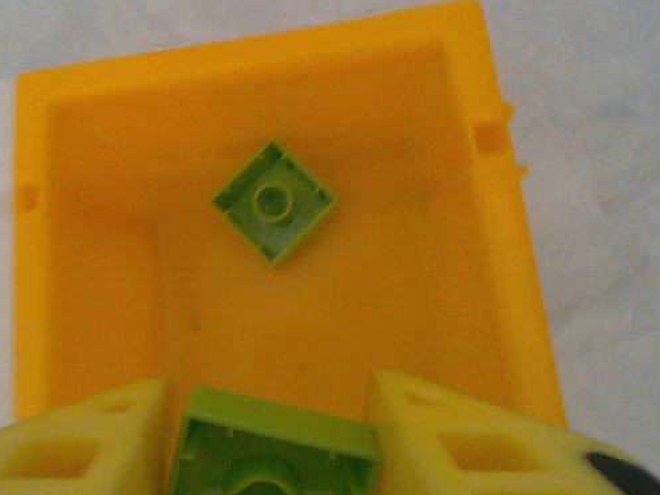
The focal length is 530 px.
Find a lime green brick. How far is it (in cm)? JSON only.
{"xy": [272, 470], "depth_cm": 8.2}
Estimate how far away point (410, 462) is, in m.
0.065
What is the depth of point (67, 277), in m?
0.135
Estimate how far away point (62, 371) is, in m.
0.128
